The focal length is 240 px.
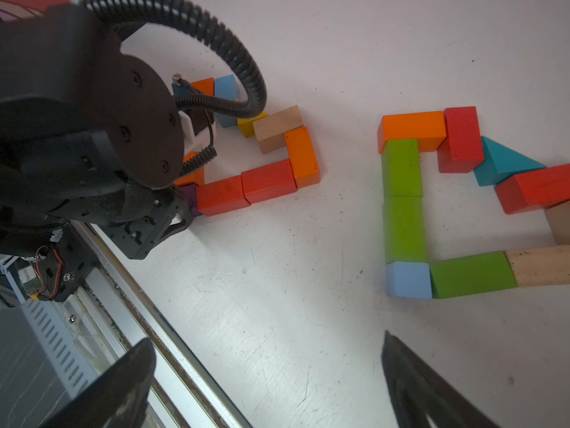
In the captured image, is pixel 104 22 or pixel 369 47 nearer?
pixel 104 22

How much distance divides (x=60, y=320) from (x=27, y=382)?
0.073 meters

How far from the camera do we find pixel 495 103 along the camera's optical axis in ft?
0.981

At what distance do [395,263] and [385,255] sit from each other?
0.066 ft

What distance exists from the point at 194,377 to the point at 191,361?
1.5 cm

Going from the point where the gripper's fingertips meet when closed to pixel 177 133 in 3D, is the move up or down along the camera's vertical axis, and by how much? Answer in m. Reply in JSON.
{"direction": "up", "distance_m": 0.095}

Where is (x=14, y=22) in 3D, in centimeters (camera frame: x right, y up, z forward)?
(-11.0, 7.3, 9.1)

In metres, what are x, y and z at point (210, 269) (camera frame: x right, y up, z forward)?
(-0.093, -0.064, 0.293)

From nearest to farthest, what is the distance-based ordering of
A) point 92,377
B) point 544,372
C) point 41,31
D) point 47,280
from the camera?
1. point 41,31
2. point 544,372
3. point 92,377
4. point 47,280

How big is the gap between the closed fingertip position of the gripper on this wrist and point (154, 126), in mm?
114

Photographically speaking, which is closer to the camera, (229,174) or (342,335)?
(342,335)

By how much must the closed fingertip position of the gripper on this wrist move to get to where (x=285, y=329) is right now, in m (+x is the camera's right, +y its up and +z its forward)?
(0.005, -0.067, 0.167)

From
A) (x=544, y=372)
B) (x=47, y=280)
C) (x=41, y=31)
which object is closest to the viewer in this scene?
(x=41, y=31)

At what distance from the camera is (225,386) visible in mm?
254

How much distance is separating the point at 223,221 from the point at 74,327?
0.228m

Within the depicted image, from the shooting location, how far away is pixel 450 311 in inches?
9.66

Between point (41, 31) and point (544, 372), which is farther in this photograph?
point (544, 372)

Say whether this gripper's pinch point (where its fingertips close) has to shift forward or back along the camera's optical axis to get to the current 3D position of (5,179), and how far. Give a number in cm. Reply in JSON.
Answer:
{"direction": "forward", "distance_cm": 1.9}

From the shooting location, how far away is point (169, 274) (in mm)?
298

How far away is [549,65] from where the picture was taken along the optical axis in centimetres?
30.3

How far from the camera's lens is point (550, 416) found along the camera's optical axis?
214mm

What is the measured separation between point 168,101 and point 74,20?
50 mm

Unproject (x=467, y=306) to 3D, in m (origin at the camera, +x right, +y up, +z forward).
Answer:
(0.177, -0.084, 0.244)

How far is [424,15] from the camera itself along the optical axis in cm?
35.0

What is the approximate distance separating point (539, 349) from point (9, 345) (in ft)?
1.967

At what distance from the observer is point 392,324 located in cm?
25.0

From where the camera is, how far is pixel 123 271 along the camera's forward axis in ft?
1.019
